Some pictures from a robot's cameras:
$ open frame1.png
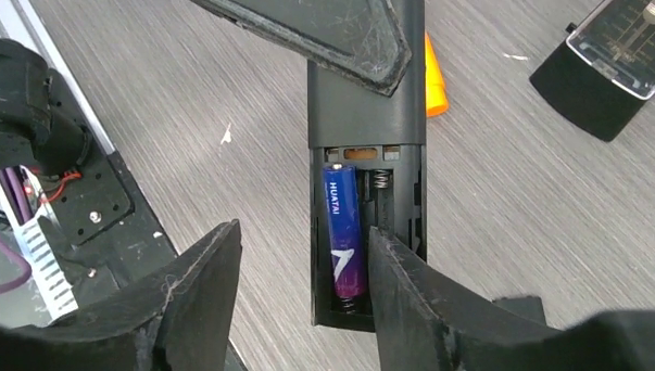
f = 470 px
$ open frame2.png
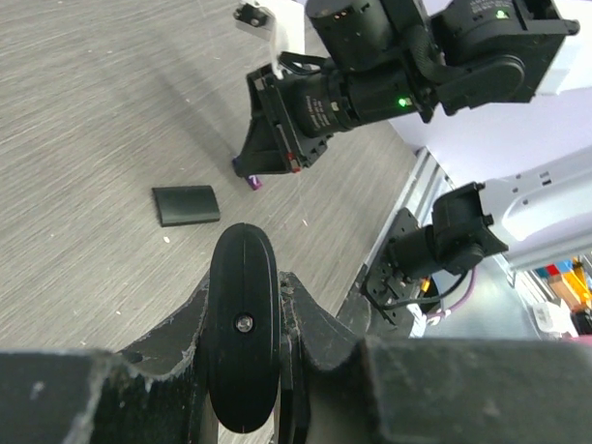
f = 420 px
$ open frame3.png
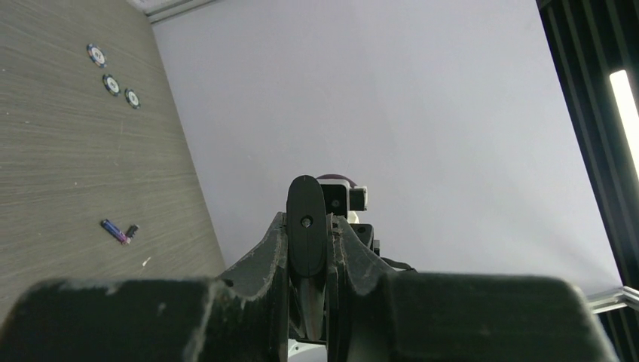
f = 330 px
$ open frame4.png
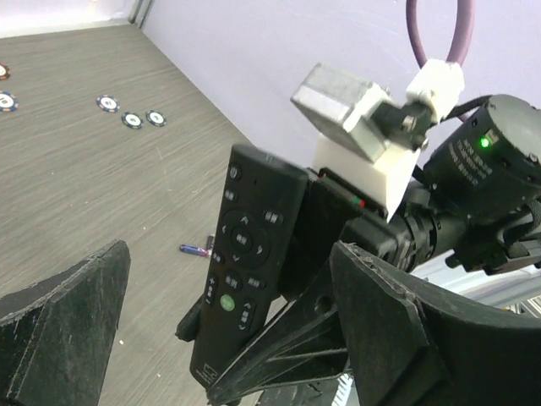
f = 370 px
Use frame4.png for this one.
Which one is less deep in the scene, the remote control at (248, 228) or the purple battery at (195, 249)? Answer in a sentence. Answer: Looking at the remote control at (248, 228) and the purple battery at (195, 249), the camera sits closer to the remote control.
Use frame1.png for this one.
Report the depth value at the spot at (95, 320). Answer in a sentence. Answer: The distance between the lens and the spot at (95, 320) is 0.071 meters.
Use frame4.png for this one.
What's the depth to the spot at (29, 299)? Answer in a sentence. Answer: The z-distance from the camera to the spot at (29, 299) is 0.082 meters.
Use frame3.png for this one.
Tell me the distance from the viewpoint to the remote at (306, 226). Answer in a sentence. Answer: The camera is separated from the remote at (306, 226) by 0.116 meters.
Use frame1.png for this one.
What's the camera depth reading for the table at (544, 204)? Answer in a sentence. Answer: The distance between the lens and the table at (544, 204) is 0.416 meters.
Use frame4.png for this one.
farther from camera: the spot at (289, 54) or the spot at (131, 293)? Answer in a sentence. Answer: Of the pair the spot at (289, 54) and the spot at (131, 293), the one farther out is the spot at (289, 54).
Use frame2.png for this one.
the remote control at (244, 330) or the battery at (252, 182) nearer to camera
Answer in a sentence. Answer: Between the remote control at (244, 330) and the battery at (252, 182), the one that comes first in depth is the remote control.
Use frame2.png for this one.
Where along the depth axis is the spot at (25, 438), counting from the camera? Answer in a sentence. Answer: The camera is separated from the spot at (25, 438) by 0.028 meters.
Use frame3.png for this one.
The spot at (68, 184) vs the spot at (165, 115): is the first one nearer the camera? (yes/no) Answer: yes
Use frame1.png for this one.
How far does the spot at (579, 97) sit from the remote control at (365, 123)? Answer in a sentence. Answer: A string stretched from the remote control at (365, 123) to the spot at (579, 97) would measure 0.337 meters.
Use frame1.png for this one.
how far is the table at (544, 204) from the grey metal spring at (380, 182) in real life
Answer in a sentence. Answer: The segment joining the grey metal spring at (380, 182) and the table at (544, 204) has a length of 0.319 meters.
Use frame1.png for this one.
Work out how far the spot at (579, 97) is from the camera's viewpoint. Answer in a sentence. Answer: The distance between the lens and the spot at (579, 97) is 0.409 meters.
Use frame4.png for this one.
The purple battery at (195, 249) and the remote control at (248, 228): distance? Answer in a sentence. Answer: Measured in 3D, the distance from the purple battery at (195, 249) to the remote control at (248, 228) is 0.423 meters.
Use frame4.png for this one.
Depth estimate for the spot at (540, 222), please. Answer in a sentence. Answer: From the lens, the spot at (540, 222) is about 0.266 meters away.
